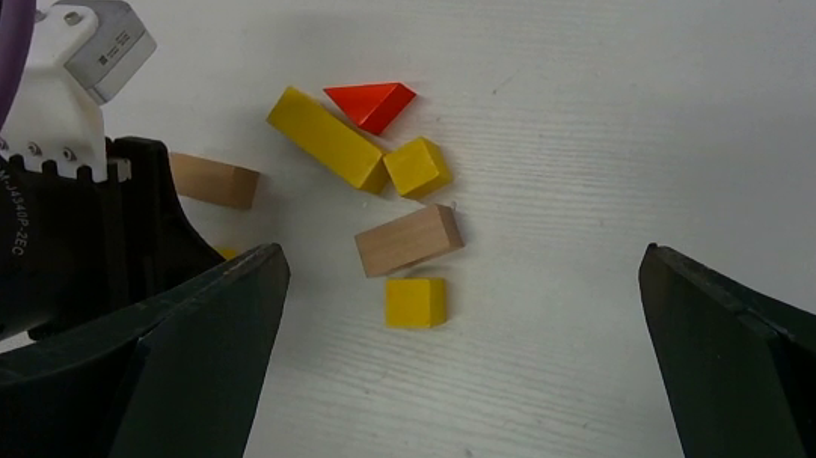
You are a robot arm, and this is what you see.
Would choosing the wooden block at <426, 234> be an error if the request was for whichever of the wooden block at <426, 234> and the long yellow block at <299, 116> is further left in the image? Answer: yes
If the long yellow block at <299, 116> and the wooden block at <426, 234> got mixed up and traded places, where would the long yellow block at <299, 116> sit relative to the wooden block at <426, 234> afterward, right or left? Answer: right
With y pointing up, when moving the mouse from the long yellow block at <299, 116> to the yellow cube at <415, 302>, is the vertical offset negative or positive? Answer: negative
